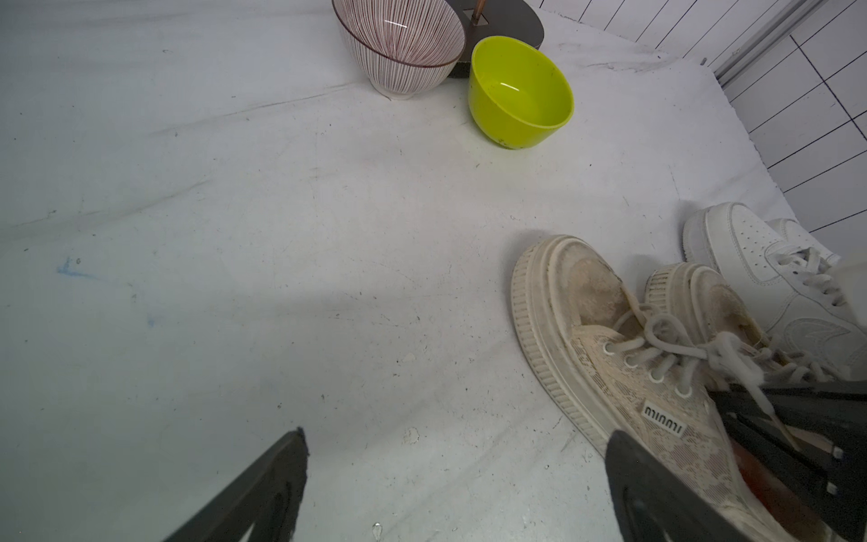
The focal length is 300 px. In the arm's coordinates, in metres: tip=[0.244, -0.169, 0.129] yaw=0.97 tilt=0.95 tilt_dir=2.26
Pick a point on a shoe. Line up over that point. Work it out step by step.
Shoe: pixel (775, 272)
Where the gripper would land: (382, 431)
Gap right in the picture ~ 0.367 m
Gap up in the picture ~ 0.130 m
Picture right, in the arm's axes = (cos(yaw), sin(yaw)) = (cos(0.97), sin(0.97)) = (0.565, 0.825)
Picture up, in the arm's axes = (-sin(yaw), cos(yaw)) = (-0.825, 0.565)
Move = gap right * picture right + gap up * picture up = 0.367 * (0.565, 0.825) + 0.130 * (-0.825, 0.565) = (0.100, 0.376) m
Target = tip + move = (0.244, -0.169) + (0.100, 0.376) = (0.344, 0.207) m
Distance to move = sqrt(0.100**2 + 0.376**2) = 0.389 m
Lined up to begin with (within 0.02 m)? 0.389 >= 0.02, so no
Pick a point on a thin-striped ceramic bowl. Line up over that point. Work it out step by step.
Thin-striped ceramic bowl: pixel (404, 38)
Where the gripper would land: (382, 431)
Gap right in the picture ~ -0.011 m (measured in the arm's xy plane; from this camera angle, the point appears right of the landing spot)
Gap up in the picture ~ 0.329 m
Picture right, in the arm's axes = (cos(yaw), sin(yaw)) = (cos(0.97), sin(0.97)) = (0.565, 0.825)
Picture up, in the arm's axes = (-sin(yaw), cos(yaw)) = (-0.825, 0.565)
Move = gap right * picture right + gap up * picture up = -0.011 * (0.565, 0.825) + 0.329 * (-0.825, 0.565) = (-0.278, 0.177) m
Target = tip + move = (0.244, -0.169) + (-0.278, 0.177) = (-0.034, 0.008) m
Distance to move = sqrt((-0.278)**2 + 0.177**2) = 0.330 m
Lined up to begin with (within 0.02 m)? 0.330 >= 0.02, so no
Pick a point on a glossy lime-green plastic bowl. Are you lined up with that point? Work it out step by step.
Glossy lime-green plastic bowl: pixel (522, 104)
Where the gripper would land: (382, 431)
Gap right in the picture ~ 0.128 m
Gap up in the picture ~ 0.310 m
Picture right, in the arm's axes = (cos(yaw), sin(yaw)) = (cos(0.97), sin(0.97)) = (0.565, 0.825)
Picture up, in the arm's axes = (-sin(yaw), cos(yaw)) = (-0.825, 0.565)
Move = gap right * picture right + gap up * picture up = 0.128 * (0.565, 0.825) + 0.310 * (-0.825, 0.565) = (-0.183, 0.281) m
Target = tip + move = (0.244, -0.169) + (-0.183, 0.281) = (0.061, 0.112) m
Distance to move = sqrt((-0.183)**2 + 0.281**2) = 0.335 m
Lined up (within 0.02 m)? 0.335 >= 0.02, so no
